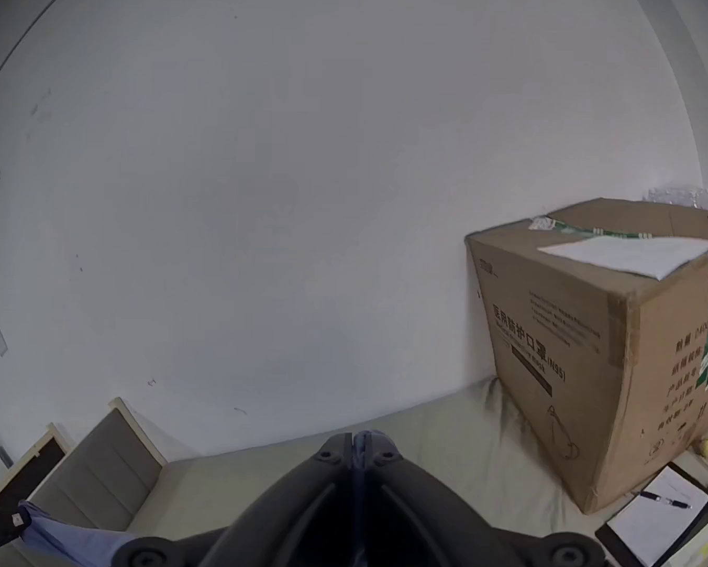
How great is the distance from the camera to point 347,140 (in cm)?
78.1

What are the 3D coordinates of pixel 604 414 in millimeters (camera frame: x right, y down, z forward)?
(381, 186, 314)

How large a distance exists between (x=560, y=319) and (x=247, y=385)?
0.953 m

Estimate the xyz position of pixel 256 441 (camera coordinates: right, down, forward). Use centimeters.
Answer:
(-38.9, 61.5, 102.3)

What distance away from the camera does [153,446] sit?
104.7 centimetres

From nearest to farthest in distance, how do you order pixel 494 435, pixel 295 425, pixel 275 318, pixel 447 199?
pixel 494 435 < pixel 447 199 < pixel 275 318 < pixel 295 425

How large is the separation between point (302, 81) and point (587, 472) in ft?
3.801

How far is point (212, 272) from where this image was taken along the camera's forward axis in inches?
34.35

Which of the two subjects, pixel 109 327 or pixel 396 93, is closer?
pixel 396 93

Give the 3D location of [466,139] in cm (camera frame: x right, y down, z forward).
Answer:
(32.4, -42.5, 77.0)

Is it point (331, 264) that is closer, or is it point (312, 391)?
point (331, 264)

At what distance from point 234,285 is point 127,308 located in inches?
18.95

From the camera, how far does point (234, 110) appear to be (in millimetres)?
757

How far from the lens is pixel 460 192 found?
0.808 m

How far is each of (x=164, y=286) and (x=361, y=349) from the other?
27.59 inches

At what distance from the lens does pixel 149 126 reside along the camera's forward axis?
75.8 cm

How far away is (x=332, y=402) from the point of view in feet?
3.186

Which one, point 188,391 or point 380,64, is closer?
point 380,64

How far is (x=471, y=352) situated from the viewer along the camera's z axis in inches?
36.33

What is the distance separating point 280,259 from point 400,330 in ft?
1.394

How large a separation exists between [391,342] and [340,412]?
0.319 metres

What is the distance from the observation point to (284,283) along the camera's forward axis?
0.879 metres

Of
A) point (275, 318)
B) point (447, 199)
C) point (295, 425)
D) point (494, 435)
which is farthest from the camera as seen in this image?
point (295, 425)
